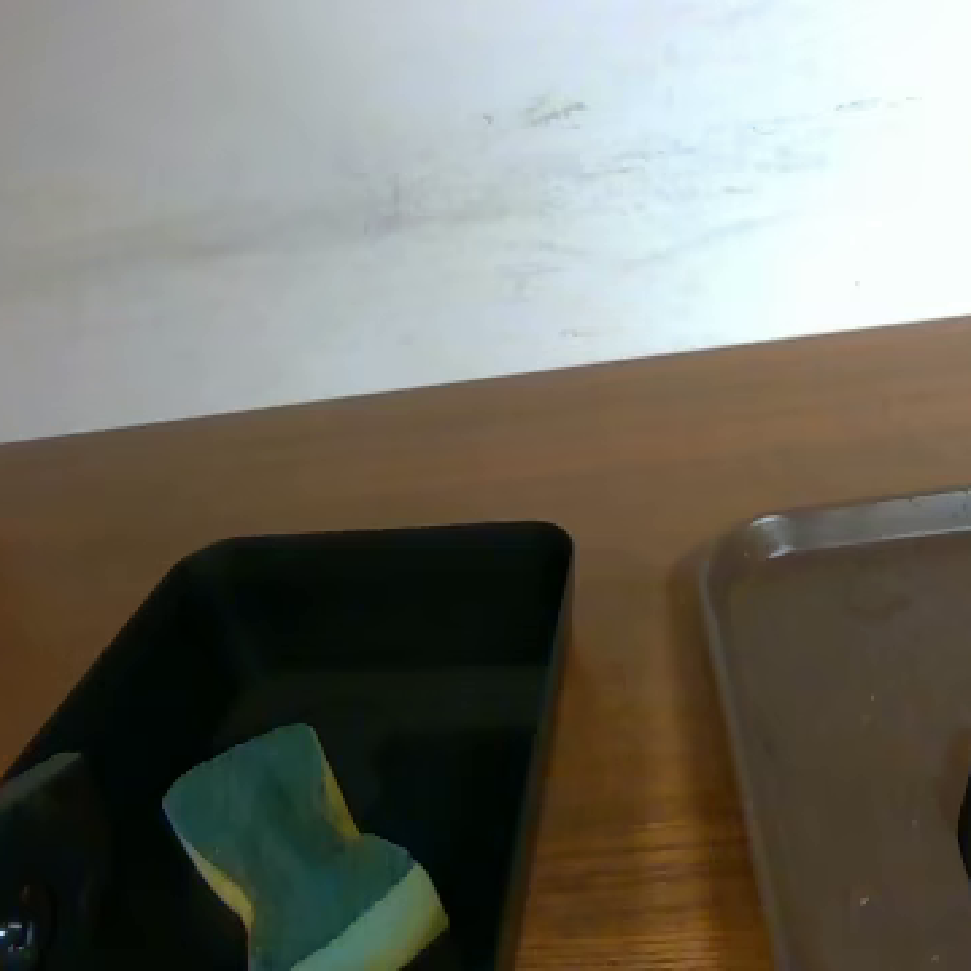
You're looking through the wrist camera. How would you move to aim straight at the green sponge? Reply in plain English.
To center the green sponge on the tool axis, the gripper moves 5.9 cm left and 14.2 cm down.
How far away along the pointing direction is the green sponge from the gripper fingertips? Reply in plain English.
Along the gripper's pointing direction, the green sponge lies ahead of the fingertips by 10.3 cm.
